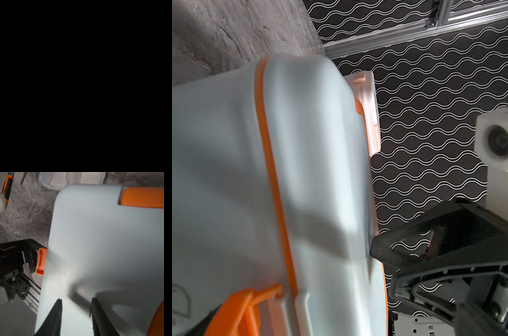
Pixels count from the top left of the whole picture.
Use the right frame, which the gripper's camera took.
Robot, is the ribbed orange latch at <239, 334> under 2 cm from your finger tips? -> No
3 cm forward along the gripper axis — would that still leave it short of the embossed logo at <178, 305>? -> No
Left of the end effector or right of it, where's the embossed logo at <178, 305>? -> Left
